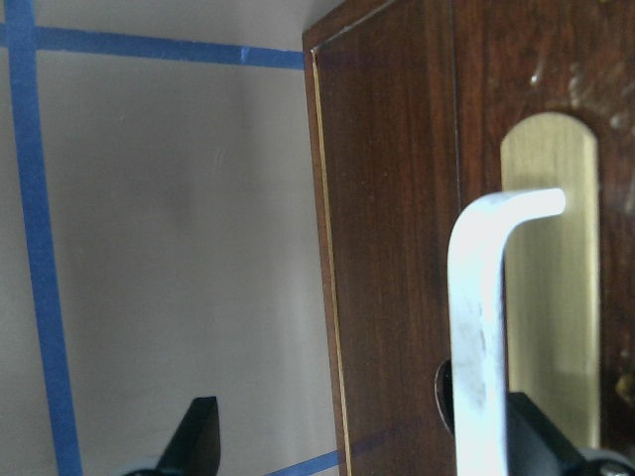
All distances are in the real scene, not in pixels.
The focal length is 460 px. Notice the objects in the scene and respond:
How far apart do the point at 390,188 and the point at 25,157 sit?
16.2cm

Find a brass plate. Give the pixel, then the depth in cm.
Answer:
[551, 297], 13.6 cm

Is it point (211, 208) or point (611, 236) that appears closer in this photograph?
point (611, 236)

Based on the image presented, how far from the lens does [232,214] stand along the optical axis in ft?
0.811

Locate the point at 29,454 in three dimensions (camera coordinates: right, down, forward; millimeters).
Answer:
(-134, 99, 211)

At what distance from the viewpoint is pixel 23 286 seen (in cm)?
20.5

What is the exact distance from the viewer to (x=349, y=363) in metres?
0.264

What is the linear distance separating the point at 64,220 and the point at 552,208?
0.200m

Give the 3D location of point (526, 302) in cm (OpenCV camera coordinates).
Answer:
(6.4, 2.0, 14.3)

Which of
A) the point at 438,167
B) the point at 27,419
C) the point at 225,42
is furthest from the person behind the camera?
the point at 225,42

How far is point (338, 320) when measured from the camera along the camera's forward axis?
0.267 meters

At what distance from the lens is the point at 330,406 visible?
0.938 feet

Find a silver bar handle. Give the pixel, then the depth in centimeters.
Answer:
[476,327], 12.3 centimeters

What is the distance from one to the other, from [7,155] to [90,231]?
46mm

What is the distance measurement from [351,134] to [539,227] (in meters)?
0.117

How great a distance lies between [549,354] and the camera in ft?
0.455

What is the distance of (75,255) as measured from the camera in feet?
0.702

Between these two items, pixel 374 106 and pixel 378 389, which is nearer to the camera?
pixel 374 106

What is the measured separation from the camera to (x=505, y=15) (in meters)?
0.142
